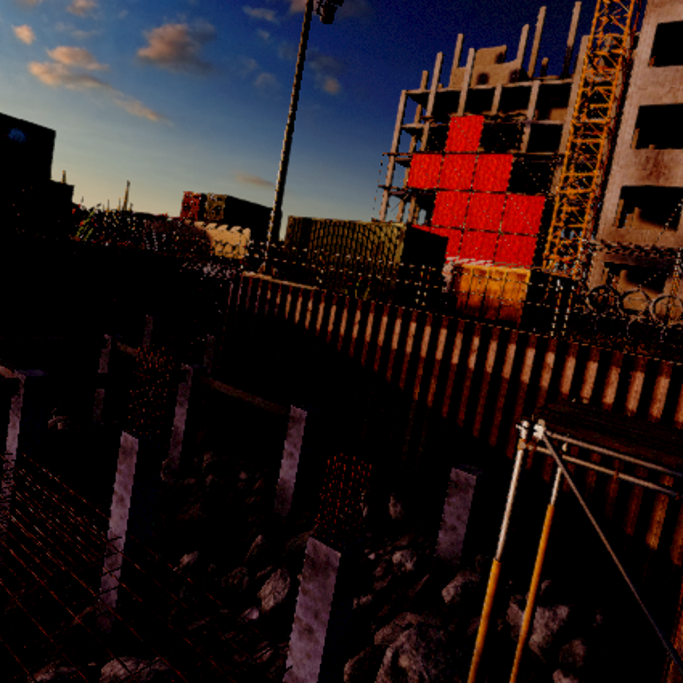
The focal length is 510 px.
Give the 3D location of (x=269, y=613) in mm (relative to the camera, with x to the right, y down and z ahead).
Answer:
(-1554, 5916, 11516)

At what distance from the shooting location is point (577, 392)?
12434 mm

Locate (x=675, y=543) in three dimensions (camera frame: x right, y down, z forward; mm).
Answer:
(7383, 4442, 11180)

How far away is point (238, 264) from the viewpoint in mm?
35792

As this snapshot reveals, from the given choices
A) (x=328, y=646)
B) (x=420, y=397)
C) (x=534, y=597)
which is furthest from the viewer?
(x=420, y=397)

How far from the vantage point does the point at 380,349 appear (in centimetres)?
1570

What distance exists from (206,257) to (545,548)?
34119 mm

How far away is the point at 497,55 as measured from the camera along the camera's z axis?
6198 cm

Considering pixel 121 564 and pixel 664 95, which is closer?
pixel 121 564

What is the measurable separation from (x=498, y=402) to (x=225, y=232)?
28.7 metres

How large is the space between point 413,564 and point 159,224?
37438mm

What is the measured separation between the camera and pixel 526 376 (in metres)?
13.0

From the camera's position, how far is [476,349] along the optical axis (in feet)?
45.4

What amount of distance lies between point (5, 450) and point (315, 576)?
467 inches

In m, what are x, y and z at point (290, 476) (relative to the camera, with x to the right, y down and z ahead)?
(-1.41, 3.75, 14.61)

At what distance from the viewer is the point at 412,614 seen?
11056mm

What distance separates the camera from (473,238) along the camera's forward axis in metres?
53.4

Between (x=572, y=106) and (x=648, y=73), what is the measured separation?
27.3 m

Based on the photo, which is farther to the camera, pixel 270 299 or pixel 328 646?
pixel 270 299

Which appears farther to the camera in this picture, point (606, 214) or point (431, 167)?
point (431, 167)

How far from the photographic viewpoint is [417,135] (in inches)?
2500

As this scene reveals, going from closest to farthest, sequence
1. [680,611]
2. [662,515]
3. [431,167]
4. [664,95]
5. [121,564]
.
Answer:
[680,611], [121,564], [662,515], [664,95], [431,167]

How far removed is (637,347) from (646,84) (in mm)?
19488
